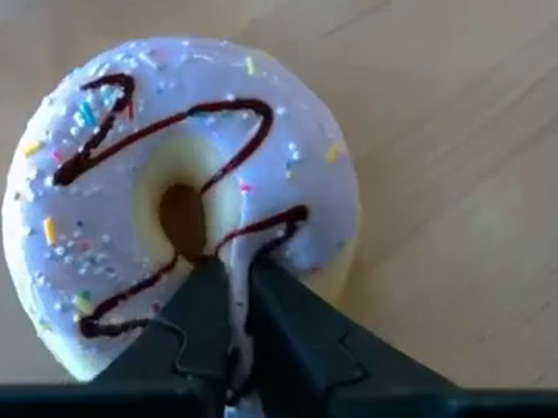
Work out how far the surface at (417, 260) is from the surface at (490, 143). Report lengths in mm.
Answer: 33 millimeters.
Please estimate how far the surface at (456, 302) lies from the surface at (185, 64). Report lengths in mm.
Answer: 81 millimeters.
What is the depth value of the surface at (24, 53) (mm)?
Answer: 126 millimeters.
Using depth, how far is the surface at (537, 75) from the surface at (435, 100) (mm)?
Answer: 25 millimeters.
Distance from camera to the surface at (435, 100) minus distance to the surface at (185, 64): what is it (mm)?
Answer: 33 millimeters.
